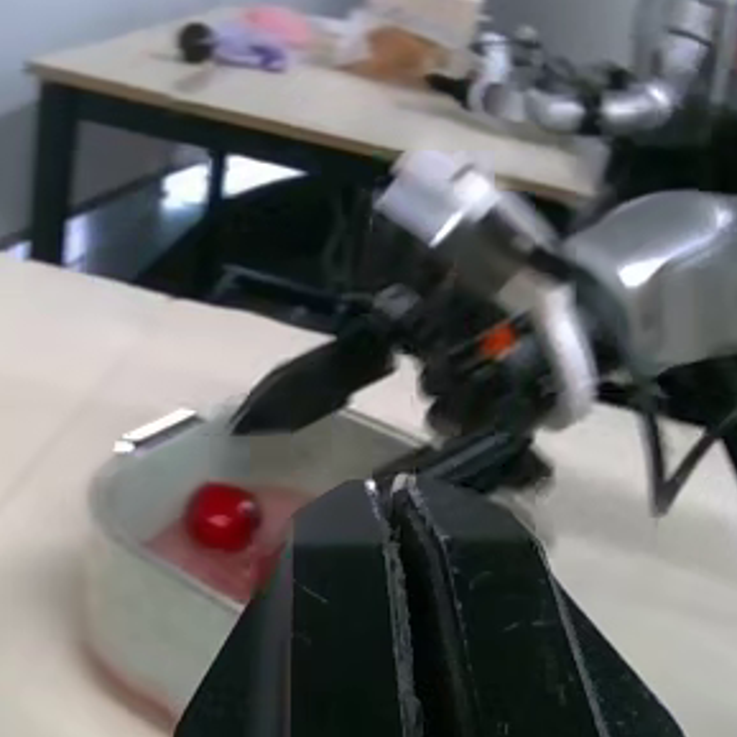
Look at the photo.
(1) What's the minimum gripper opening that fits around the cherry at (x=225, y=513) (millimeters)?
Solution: I'd put it at 29 millimeters.
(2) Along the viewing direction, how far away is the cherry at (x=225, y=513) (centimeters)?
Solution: 39.1 centimeters from the camera.
